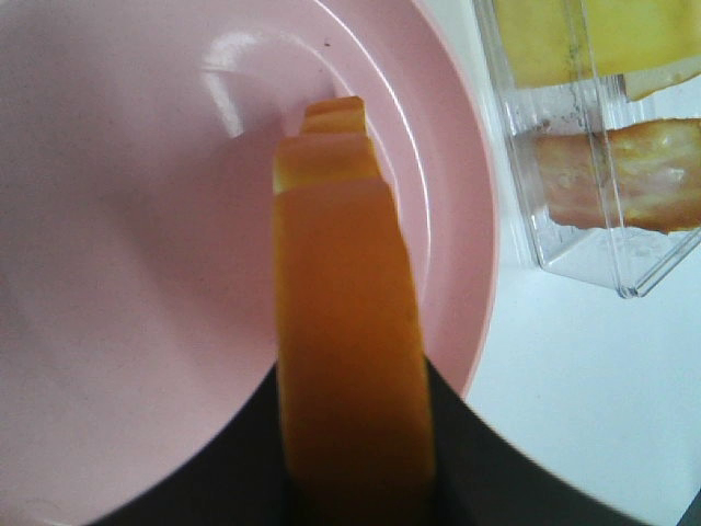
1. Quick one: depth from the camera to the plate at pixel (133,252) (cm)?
16.3 centimeters
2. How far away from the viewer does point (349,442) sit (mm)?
65 millimeters
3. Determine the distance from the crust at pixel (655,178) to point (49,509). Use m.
0.236 meters
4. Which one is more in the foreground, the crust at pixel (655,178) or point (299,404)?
point (299,404)
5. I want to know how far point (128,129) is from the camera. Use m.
0.160 meters
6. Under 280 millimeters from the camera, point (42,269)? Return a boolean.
true
